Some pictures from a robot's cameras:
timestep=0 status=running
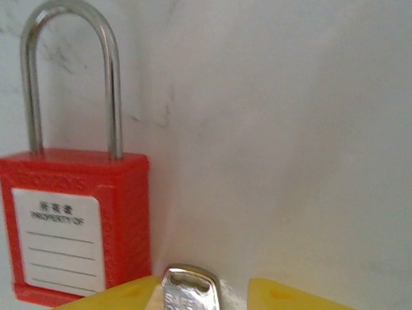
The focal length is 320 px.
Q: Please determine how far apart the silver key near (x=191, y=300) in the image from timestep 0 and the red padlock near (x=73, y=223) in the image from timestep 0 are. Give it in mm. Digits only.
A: 47
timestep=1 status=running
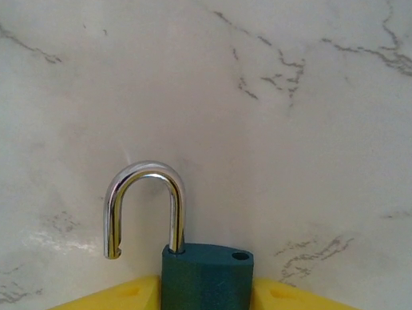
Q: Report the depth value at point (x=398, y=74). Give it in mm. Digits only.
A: 82
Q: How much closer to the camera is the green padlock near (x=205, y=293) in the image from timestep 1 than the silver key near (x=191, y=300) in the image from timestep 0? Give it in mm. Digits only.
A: 21
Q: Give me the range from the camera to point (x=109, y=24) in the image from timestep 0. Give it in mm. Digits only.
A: 92
